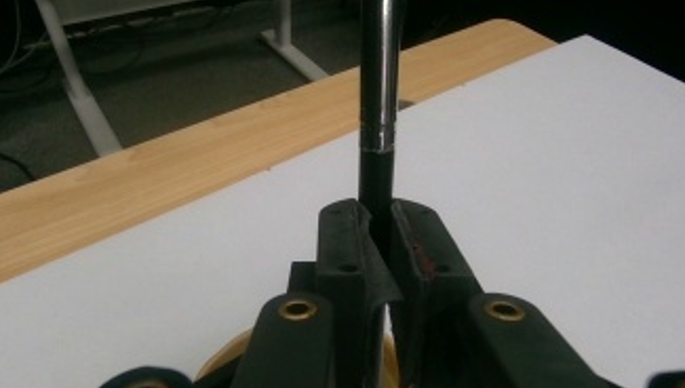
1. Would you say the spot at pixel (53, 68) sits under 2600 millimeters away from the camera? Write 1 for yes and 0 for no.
1
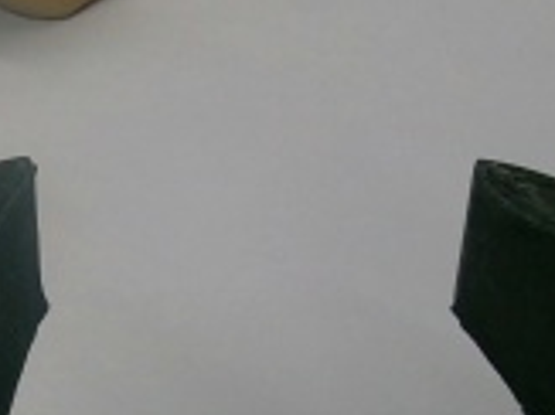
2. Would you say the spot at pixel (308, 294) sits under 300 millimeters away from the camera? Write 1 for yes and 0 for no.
1
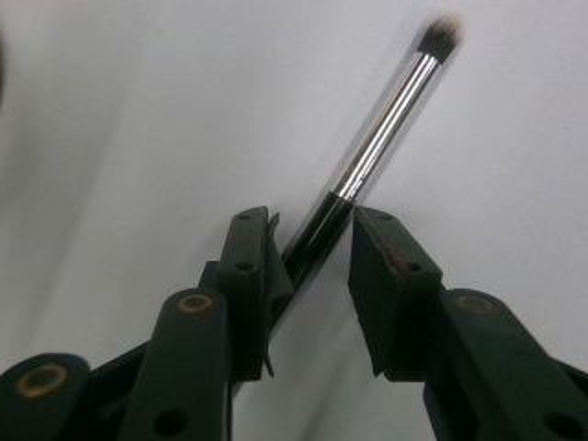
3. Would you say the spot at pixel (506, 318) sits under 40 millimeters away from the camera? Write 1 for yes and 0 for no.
0
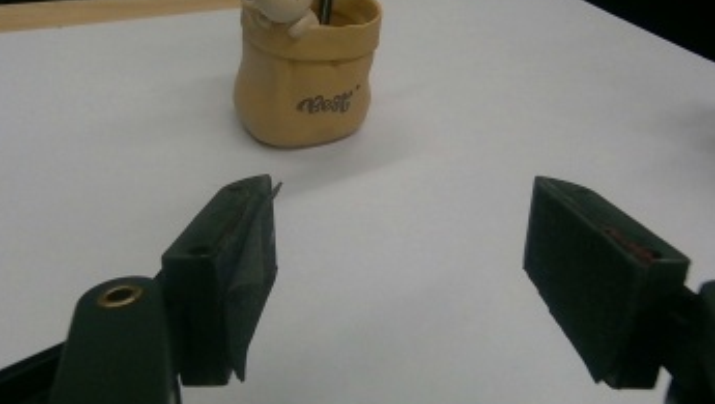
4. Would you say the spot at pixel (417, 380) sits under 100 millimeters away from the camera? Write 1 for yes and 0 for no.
0
